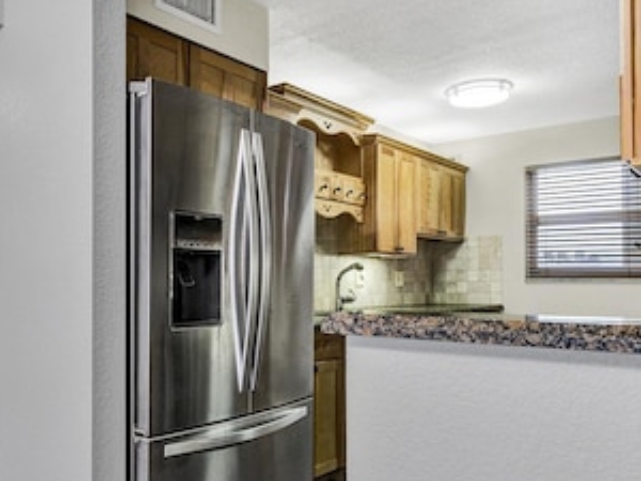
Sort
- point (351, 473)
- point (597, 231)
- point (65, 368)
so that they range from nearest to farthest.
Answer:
point (351, 473) < point (65, 368) < point (597, 231)

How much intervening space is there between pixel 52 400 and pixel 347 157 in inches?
119

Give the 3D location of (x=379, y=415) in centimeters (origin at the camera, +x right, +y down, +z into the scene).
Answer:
(12, 37, 137)

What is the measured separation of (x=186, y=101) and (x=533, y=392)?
1.59 meters

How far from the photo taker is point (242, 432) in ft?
8.22

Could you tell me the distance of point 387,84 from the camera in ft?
14.2

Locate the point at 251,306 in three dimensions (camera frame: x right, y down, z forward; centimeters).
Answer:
(-28, 26, 254)

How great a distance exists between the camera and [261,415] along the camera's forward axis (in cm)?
262

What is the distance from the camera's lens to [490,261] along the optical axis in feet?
18.6

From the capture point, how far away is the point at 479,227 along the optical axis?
5758 millimetres

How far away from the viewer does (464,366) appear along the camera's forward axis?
1.27m

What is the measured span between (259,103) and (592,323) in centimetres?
222

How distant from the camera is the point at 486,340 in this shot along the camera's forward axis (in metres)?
1.22

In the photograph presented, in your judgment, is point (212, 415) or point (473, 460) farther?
point (212, 415)

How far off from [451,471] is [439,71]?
10.5ft

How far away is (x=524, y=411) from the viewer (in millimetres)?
1204

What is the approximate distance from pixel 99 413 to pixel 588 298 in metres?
4.24

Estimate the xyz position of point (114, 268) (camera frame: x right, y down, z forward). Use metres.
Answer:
(-0.69, 0.10, 2.15)

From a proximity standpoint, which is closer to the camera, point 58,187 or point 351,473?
point 351,473

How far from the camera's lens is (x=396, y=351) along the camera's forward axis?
4.44 ft

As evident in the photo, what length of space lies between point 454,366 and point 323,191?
3.06 metres

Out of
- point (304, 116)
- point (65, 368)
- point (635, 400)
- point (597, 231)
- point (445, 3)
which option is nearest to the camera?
point (635, 400)

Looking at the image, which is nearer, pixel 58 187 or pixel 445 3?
pixel 58 187
